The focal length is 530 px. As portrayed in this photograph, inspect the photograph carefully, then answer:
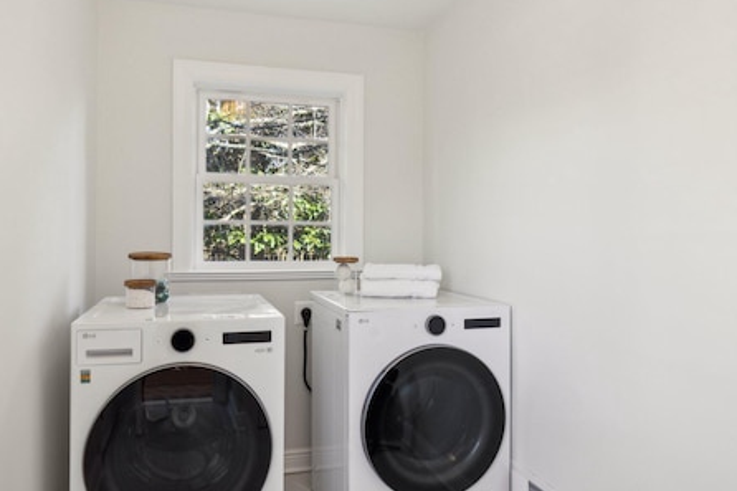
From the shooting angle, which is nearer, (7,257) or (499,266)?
(7,257)

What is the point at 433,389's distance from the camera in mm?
2112

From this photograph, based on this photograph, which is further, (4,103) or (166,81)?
(166,81)

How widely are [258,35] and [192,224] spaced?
1059 millimetres

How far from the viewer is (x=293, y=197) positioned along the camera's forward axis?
2.95m

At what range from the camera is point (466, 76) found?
2.57 m

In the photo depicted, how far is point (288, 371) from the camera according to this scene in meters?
2.85

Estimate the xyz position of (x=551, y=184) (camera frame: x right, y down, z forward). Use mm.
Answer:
(669, -229, 1983)

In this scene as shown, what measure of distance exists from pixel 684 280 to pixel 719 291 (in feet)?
0.32

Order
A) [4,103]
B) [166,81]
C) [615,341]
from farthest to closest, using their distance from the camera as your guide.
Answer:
[166,81]
[615,341]
[4,103]

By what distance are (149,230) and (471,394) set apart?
1.71 metres

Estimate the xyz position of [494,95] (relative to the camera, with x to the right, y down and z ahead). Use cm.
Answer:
(55, -66, 233)

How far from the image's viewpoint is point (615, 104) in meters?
1.69

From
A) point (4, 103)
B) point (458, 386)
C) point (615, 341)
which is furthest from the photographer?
point (458, 386)

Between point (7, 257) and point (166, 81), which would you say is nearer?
point (7, 257)

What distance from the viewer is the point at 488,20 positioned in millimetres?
2381

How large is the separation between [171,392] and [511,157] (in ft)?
5.20

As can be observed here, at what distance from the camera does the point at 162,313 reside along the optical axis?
186 cm

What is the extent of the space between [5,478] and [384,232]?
6.72ft

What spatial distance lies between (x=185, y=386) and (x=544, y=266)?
53.2 inches

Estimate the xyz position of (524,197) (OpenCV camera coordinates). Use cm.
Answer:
(62, -19, 213)

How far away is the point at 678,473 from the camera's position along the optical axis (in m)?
1.52

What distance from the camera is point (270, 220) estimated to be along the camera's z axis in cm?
292
